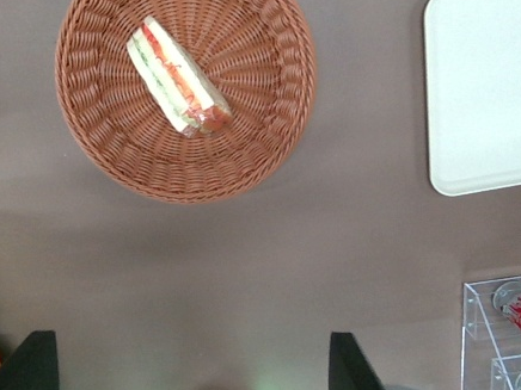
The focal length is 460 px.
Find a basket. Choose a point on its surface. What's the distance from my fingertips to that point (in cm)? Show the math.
Where the fingertips would meet: pixel (197, 339), depth ~ 16.3 cm
Basket: pixel (103, 131), depth ~ 56.4 cm
Forward = object depth - fingertip depth = 56.4 - 16.3 = 40.1 cm
Right of the fingertips ~ -14.4 cm
Down from the fingertips ~ -12.5 cm
Straight-line distance = sqrt(forward**2 + right**2 + down**2) = sqrt(40.1**2 + (-14.4)**2 + (-12.5)**2) = 44.4 cm
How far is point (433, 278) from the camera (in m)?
0.671
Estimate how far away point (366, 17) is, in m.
0.554
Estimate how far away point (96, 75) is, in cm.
55.4
